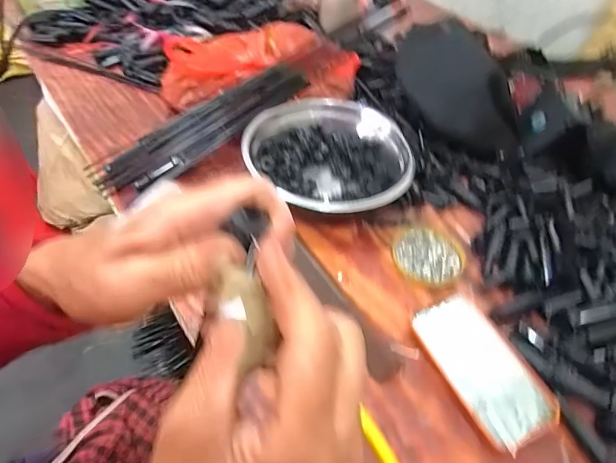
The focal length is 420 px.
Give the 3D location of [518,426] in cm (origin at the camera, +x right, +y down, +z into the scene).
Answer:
(18.6, 17.2, 37.2)

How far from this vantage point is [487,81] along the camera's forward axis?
558 millimetres

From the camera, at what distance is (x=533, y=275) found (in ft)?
1.589

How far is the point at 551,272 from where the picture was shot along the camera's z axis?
47.6 centimetres

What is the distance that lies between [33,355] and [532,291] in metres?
1.236

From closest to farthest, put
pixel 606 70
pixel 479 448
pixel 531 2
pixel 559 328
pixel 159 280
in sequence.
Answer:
pixel 159 280 < pixel 479 448 < pixel 559 328 < pixel 606 70 < pixel 531 2

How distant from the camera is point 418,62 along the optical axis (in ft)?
2.055

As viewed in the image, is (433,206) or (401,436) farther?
(433,206)

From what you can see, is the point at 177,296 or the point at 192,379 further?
the point at 177,296

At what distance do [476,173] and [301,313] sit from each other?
1.695ft

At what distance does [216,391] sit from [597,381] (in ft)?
1.258

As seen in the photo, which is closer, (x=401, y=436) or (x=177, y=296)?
(x=177, y=296)

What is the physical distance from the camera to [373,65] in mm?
768

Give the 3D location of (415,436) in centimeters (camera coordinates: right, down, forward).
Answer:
(9.7, 18.4, 37.9)

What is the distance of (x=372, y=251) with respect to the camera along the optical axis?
50.7cm

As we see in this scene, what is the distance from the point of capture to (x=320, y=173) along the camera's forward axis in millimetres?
603

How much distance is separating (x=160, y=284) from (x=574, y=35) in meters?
1.646

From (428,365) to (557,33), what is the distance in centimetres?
150.8

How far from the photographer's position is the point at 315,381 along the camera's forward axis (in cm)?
14.9

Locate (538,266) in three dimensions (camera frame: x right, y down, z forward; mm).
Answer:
(270, 41, 487)

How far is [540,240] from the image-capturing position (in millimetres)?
496

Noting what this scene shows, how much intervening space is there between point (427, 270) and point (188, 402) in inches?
14.94

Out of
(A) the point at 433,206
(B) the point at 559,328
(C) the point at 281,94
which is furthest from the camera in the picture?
(C) the point at 281,94
